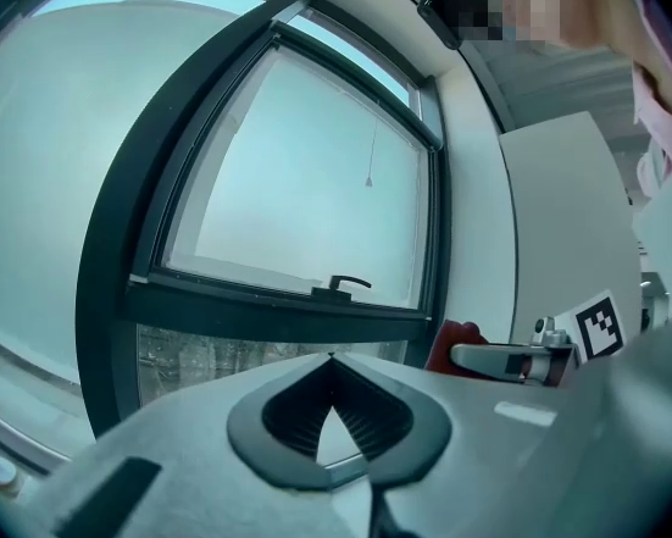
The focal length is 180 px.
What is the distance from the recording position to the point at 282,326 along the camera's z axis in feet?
1.198

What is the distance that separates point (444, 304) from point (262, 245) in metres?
0.676

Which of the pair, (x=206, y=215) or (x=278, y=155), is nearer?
(x=206, y=215)

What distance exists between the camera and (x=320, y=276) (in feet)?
1.595

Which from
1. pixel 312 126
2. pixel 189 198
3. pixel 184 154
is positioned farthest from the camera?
pixel 312 126

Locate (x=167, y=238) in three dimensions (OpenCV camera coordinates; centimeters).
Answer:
(-30.7, -5.6, 26.0)

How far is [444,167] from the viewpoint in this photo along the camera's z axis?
709mm

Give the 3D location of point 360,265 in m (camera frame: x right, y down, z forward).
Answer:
(0.075, -0.011, 0.566)

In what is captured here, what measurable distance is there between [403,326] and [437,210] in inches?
18.92

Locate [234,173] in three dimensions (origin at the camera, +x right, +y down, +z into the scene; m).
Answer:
(-0.235, -0.224, 0.367)

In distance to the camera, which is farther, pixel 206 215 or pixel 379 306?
pixel 379 306

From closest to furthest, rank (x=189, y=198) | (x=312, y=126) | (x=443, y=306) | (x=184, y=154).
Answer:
(x=184, y=154) < (x=189, y=198) < (x=312, y=126) < (x=443, y=306)

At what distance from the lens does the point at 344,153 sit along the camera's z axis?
0.539 m

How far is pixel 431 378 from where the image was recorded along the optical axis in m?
0.073

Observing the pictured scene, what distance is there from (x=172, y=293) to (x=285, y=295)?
0.215m

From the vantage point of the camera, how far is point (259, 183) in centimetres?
40.0

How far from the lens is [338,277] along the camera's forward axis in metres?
0.478

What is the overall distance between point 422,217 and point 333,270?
47.4cm

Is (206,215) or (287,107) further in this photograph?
(287,107)

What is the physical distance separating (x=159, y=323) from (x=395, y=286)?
67.7 centimetres

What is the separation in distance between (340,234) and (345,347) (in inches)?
13.13

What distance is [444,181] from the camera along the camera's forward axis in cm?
70.6

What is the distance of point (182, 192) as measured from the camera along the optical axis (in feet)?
0.885
